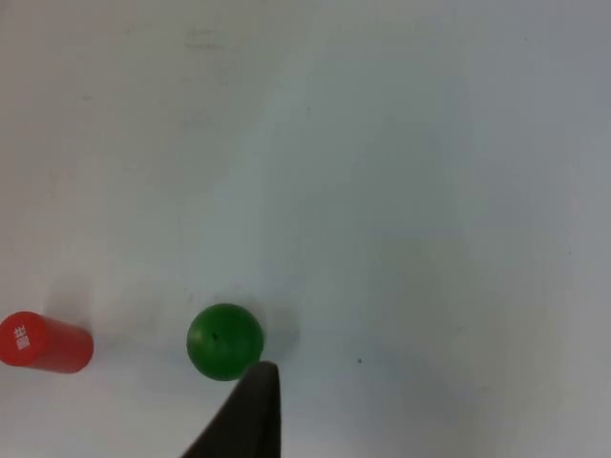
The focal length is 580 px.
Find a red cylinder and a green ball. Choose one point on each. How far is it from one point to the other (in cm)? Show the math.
Red cylinder: pixel (41, 343), depth ≈ 30.3 cm
Green ball: pixel (225, 338), depth ≈ 31.9 cm
Difference across the image ≈ 9.3 cm
Depth difference = 31.9 - 30.3 = 1.6 cm
Straight-line distance = √(difference across the image² + depth difference²) = √(9.3² + 1.6²) = 9.4 cm
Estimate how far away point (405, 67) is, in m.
0.415
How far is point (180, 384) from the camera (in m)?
0.351
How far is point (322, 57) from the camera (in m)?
0.421
